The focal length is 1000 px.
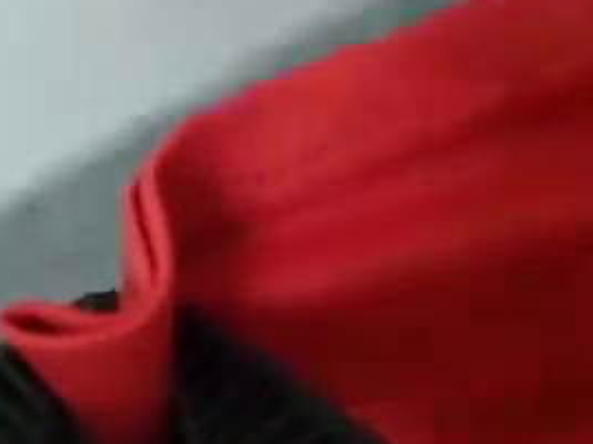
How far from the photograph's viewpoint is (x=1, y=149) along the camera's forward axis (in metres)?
0.349

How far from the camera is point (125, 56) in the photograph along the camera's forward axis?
0.343 meters

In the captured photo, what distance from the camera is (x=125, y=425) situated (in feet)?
0.400

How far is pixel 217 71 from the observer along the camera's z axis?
346mm

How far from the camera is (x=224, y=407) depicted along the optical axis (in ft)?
0.374

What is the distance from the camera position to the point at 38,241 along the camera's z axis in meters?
0.331

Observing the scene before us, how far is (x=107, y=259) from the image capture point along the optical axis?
1.052 feet

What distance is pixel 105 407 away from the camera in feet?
0.391
